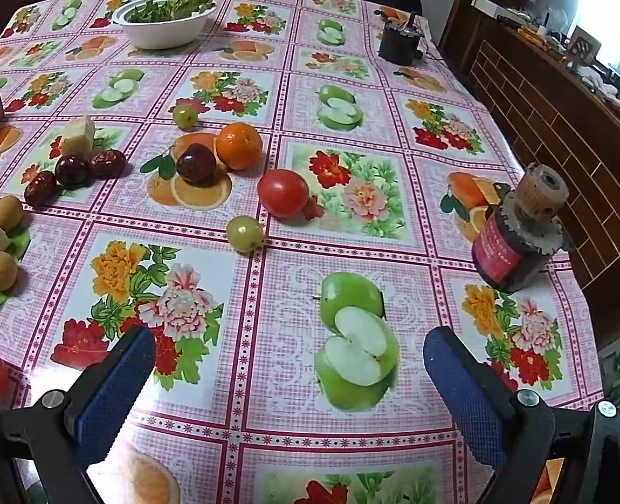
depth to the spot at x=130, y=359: 8.7 cm.
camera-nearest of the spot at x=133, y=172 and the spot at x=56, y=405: The spot at x=56, y=405.
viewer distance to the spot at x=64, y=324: 15.0 cm.
